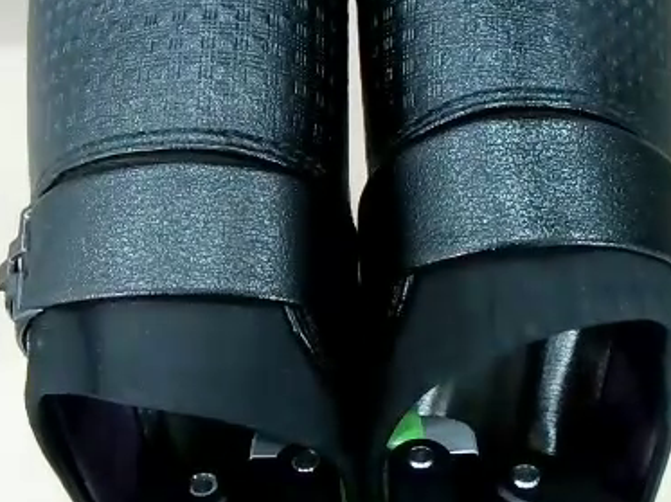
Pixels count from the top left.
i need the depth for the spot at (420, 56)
I'd estimate 0.112 m.
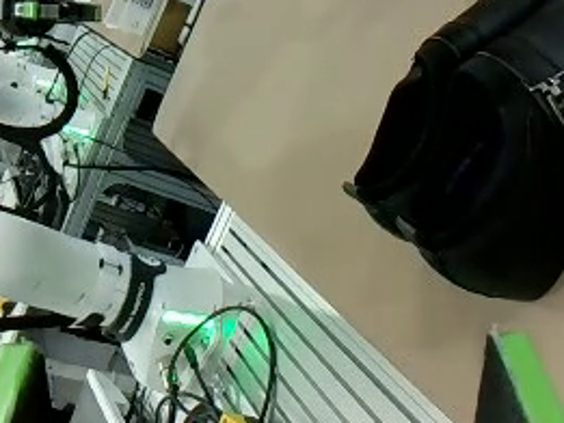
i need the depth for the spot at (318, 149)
I'd estimate 0.771 m.
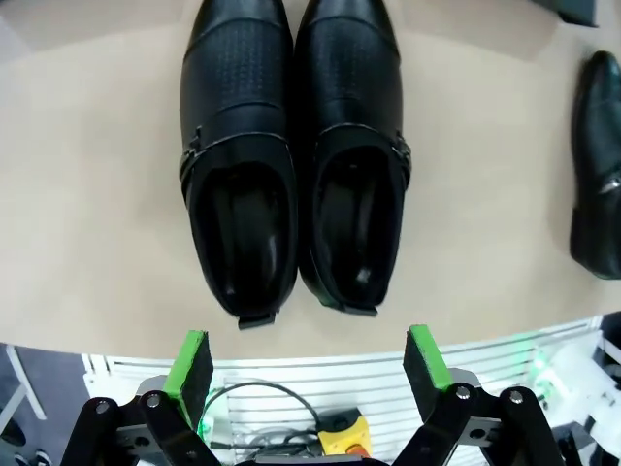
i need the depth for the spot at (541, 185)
I'd estimate 0.330 m.
